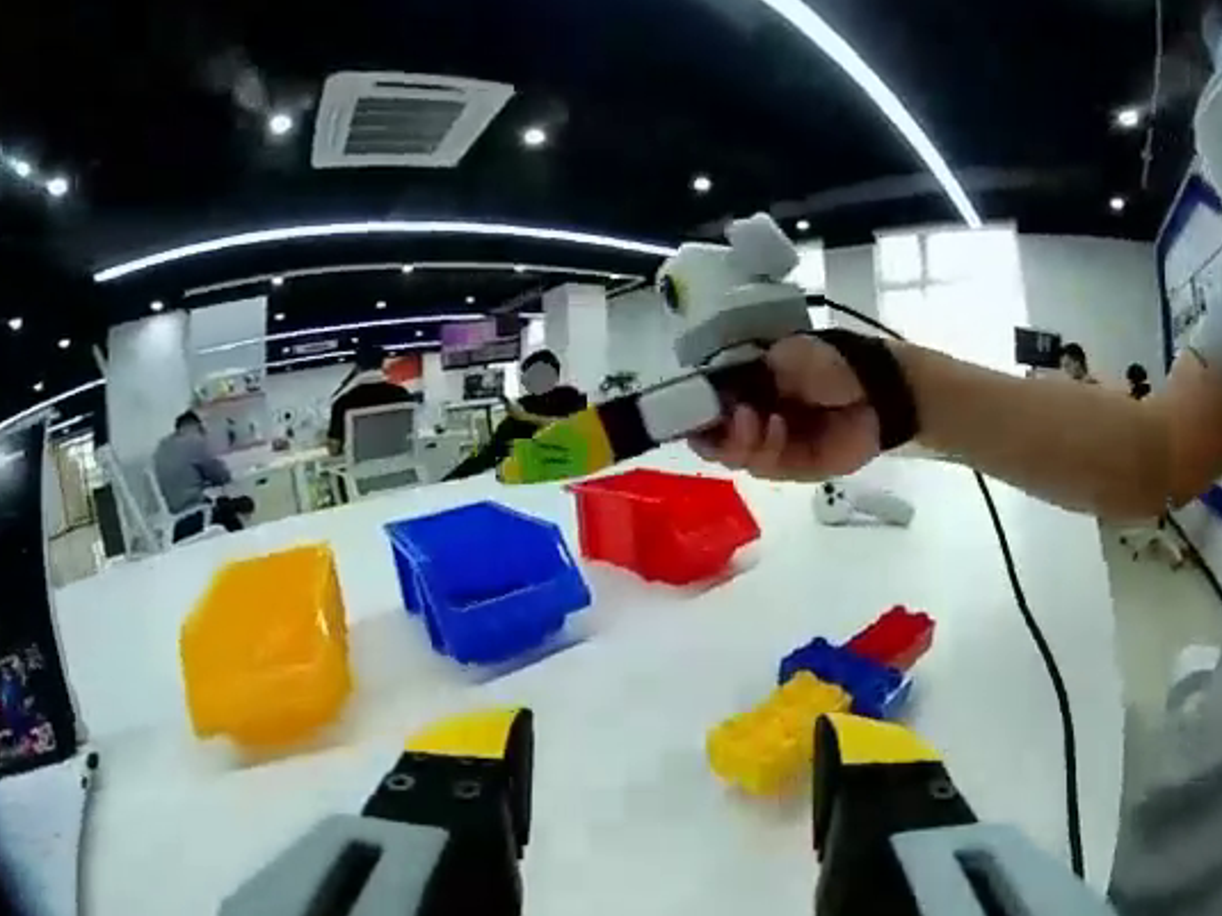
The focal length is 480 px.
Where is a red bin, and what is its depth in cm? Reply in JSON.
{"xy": [672, 526], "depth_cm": 42.0}
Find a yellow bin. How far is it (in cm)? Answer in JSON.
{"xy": [266, 652], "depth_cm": 28.4}
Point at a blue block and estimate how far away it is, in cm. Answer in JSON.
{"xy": [880, 686], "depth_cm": 20.0}
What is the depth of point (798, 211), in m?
3.939
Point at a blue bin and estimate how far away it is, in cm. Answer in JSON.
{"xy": [489, 572], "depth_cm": 44.3}
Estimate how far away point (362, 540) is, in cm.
63.0
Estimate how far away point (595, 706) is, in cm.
26.6
